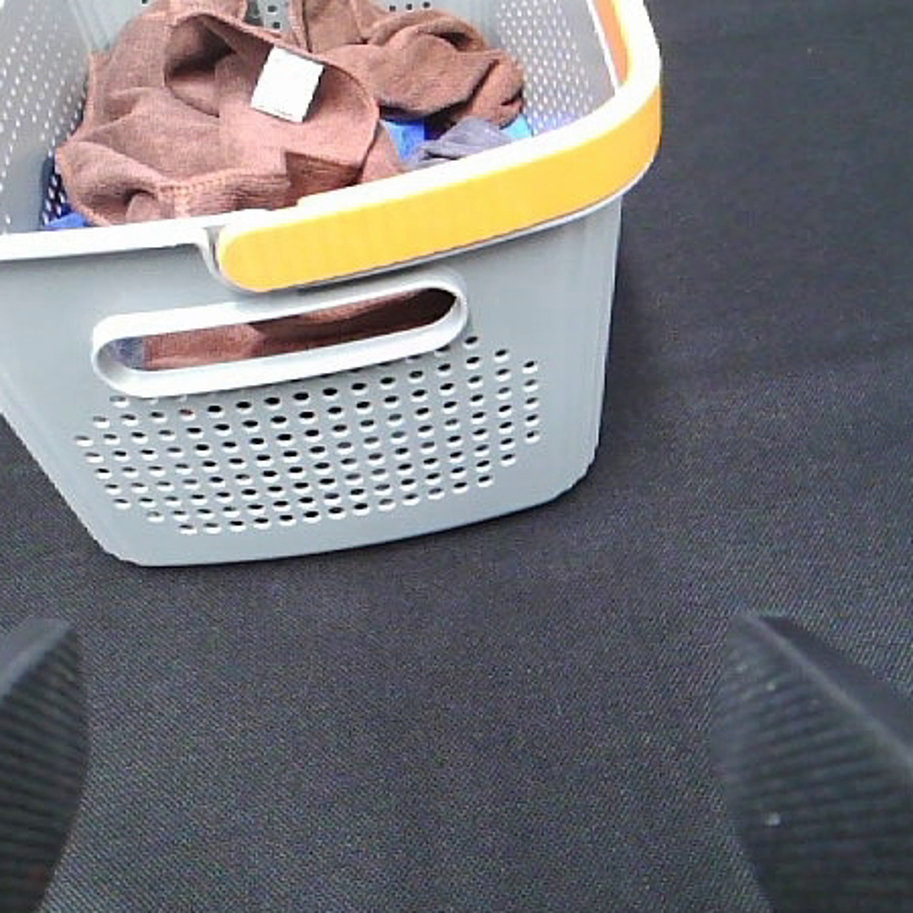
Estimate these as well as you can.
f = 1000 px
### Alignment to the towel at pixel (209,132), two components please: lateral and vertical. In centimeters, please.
8.7 centimeters to the left and 3.2 centimeters up.

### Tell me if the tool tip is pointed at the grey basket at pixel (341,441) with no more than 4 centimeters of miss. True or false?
False.

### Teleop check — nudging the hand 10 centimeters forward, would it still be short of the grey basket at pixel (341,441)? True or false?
True.

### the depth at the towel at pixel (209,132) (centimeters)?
49.8 centimeters.

